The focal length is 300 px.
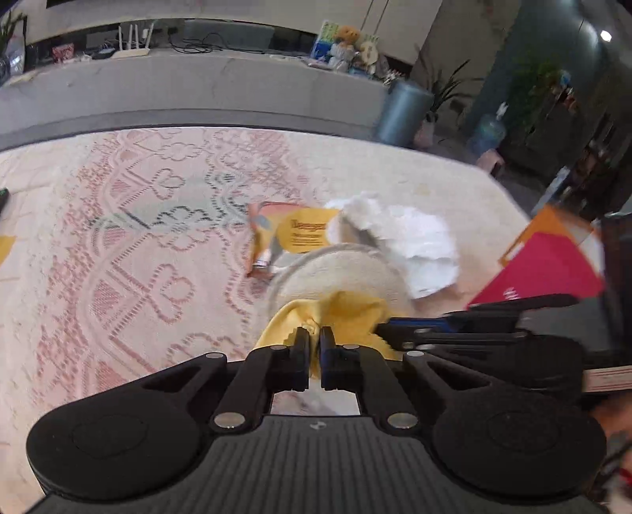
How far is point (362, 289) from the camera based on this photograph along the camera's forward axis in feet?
0.715

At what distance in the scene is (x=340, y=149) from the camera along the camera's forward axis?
43.7cm

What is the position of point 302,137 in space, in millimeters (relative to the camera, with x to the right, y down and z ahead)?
(-23, -198, 431)

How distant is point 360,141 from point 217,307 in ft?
1.309

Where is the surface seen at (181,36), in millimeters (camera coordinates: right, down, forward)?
(-736, -1231, 1120)

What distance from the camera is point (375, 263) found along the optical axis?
0.233 metres

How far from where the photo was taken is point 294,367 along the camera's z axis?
3.92 inches

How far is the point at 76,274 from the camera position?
0.180 meters

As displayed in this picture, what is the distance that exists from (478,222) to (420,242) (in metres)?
0.253

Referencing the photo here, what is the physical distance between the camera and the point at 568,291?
0.561ft

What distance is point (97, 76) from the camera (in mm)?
901

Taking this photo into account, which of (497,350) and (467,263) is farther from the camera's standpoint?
(467,263)

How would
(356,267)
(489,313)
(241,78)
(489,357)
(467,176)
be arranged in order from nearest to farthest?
1. (489,357)
2. (489,313)
3. (356,267)
4. (467,176)
5. (241,78)

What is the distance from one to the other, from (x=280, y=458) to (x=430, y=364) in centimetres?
6.1

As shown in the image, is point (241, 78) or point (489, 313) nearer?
point (489, 313)

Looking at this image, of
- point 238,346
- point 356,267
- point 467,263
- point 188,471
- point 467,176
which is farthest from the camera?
point 467,176

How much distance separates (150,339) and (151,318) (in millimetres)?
17

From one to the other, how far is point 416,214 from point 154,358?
0.870 ft

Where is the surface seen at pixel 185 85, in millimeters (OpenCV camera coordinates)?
(-653, -880, 1163)

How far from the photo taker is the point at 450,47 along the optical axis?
5.071 ft

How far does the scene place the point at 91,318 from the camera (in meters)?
0.166

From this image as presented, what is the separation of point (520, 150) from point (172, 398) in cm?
308.5

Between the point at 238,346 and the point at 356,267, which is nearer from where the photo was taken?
the point at 238,346
